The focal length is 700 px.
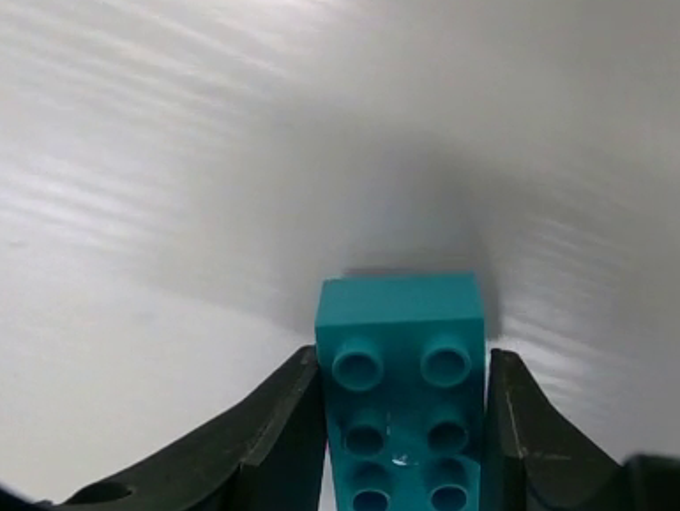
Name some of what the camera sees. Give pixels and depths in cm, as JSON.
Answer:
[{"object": "smooth white table", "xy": [115, 126], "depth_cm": 14.4}, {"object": "teal brick", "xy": [400, 434], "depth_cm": 13.4}]

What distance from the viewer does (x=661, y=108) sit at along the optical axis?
0.132 meters

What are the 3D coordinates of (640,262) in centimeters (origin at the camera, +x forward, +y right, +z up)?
(14.5, 6.5, -0.1)

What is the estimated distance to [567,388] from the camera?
0.522 feet

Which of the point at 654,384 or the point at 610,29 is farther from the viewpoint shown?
the point at 654,384

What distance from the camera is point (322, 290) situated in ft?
0.469

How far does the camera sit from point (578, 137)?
0.445 feet

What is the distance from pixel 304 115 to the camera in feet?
0.457

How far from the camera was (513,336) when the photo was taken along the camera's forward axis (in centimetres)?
15.5

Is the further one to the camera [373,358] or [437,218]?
[437,218]

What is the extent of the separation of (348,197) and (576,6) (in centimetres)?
5.7

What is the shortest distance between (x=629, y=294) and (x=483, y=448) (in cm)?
7.6

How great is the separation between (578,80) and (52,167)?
0.350 ft

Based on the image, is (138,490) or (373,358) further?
(373,358)

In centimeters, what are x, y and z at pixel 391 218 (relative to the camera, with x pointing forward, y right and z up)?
(14.6, 1.1, 0.8)

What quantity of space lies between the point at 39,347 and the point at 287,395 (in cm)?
7.7

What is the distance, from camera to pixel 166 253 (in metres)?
0.154

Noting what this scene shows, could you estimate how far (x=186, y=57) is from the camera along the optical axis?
13.7cm
